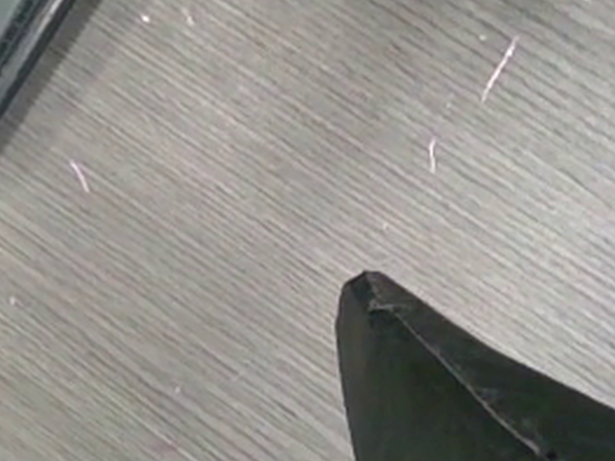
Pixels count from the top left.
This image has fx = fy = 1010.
What distance separates point (534, 408) from the camera? 9.8 centimetres
how far is point (129, 99) from point (232, 427) in real life 10.2 centimetres
Tell me the distance from the viewpoint to point (220, 410). 29.8 centimetres
I need to know: is point (349, 263) over 20 centimetres from the camera? (yes/no) Yes
